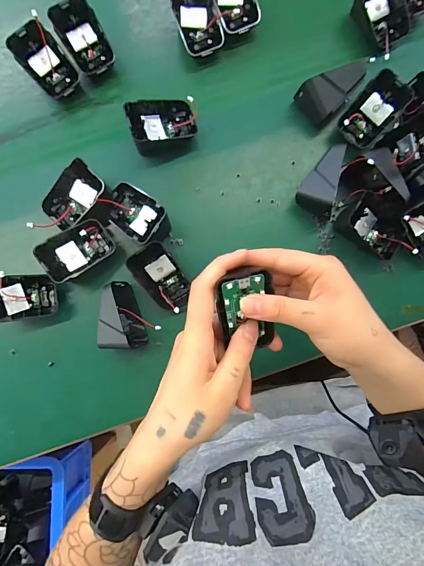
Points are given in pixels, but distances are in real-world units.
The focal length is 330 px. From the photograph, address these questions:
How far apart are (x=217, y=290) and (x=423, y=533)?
19.0 cm

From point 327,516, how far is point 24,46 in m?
0.51

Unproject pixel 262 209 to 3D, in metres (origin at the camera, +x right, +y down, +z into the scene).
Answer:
(0.056, -0.081, 0.371)

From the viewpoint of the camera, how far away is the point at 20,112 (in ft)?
1.30

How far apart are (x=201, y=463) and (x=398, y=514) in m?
0.22

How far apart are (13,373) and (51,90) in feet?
1.02

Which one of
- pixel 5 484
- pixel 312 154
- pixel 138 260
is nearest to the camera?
pixel 138 260

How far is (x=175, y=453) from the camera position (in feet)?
0.75

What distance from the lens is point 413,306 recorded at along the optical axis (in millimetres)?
359

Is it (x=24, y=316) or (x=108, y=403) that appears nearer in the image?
(x=24, y=316)

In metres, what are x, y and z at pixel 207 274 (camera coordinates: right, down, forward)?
(-0.003, -0.006, 0.241)

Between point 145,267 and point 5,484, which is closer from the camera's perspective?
point 145,267

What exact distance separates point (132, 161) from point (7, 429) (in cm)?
31.9

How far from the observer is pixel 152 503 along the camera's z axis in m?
0.27

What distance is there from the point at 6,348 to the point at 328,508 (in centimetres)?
34.6

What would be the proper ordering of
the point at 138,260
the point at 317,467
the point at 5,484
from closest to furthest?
1. the point at 317,467
2. the point at 138,260
3. the point at 5,484

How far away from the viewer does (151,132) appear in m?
0.36

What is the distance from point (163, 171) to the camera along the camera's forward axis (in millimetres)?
379

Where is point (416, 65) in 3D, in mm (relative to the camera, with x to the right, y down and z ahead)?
(230, -244, 381)

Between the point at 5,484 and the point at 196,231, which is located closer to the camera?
the point at 196,231

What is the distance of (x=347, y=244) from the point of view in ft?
1.19

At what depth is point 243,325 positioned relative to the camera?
0.843 feet

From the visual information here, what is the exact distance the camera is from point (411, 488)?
216mm
